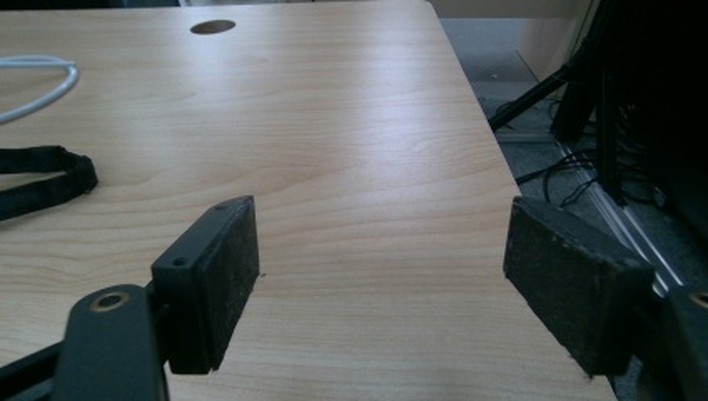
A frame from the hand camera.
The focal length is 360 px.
In the depth comparison of pixel column 665, row 154 and pixel column 65, row 59, the closer one is pixel column 65, row 59.
The camera depth at pixel column 409, row 286 is 6.0in.
As for pixel column 518, row 248 and pixel column 311, row 136, the farther away is pixel column 311, row 136.
Of the two, pixel column 543, row 161 and pixel column 583, row 266, the farther is pixel column 543, row 161.
